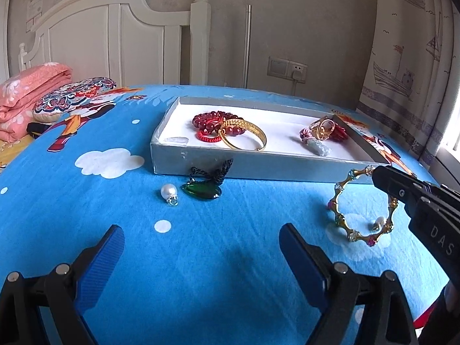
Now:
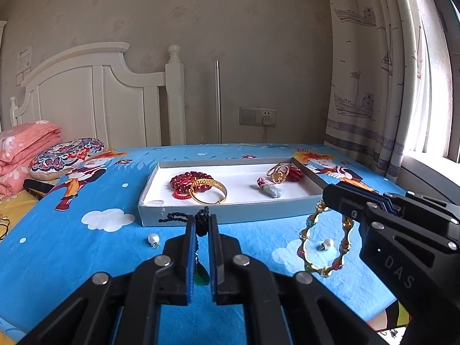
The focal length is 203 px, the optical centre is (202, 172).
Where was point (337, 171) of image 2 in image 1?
[376, 142]
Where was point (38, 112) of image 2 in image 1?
[48, 55]
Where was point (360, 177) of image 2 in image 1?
[398, 155]
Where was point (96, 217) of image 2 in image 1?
[94, 159]
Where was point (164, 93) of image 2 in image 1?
[187, 33]
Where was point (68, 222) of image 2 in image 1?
[59, 165]
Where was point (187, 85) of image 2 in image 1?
[213, 27]
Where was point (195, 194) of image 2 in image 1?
[226, 136]
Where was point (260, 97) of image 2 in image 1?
[292, 50]
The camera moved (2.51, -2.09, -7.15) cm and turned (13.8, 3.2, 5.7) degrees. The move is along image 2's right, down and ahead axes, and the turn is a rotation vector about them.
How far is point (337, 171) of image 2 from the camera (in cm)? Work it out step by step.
In image 1: (376, 142)
Lens distortion: too large to triangulate
Depth by eye ≈ 42.0 cm
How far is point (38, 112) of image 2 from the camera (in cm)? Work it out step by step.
In image 1: (48, 55)
Lens distortion: too large to triangulate
Depth by eye ≈ 105.7 cm
